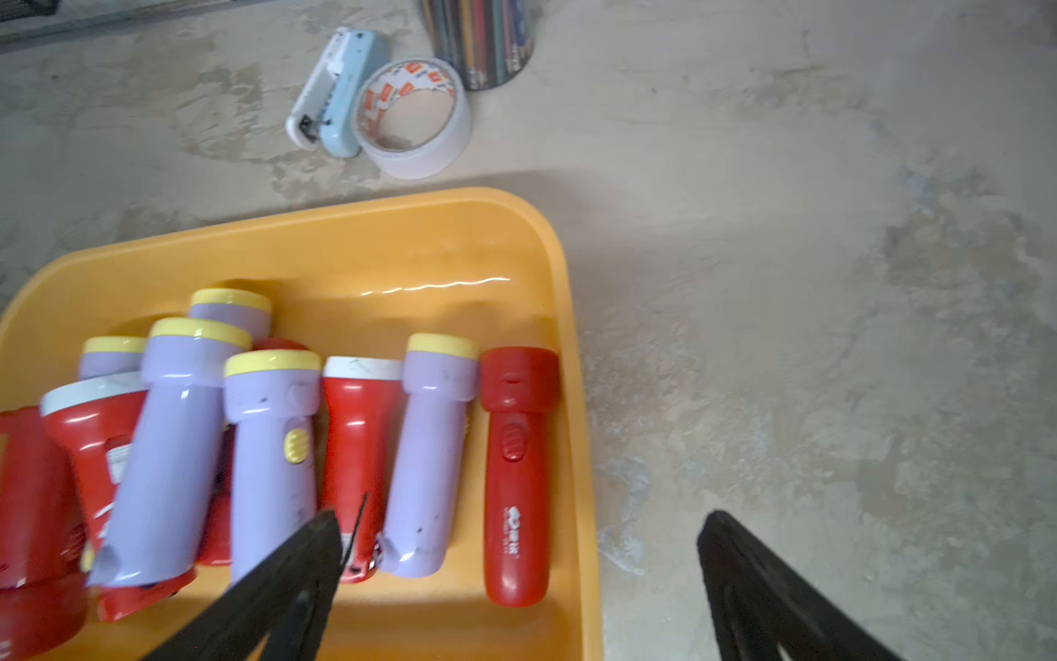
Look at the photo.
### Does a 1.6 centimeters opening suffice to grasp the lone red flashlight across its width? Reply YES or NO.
NO.

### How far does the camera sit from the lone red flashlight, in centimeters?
Maybe 19.3 centimeters.

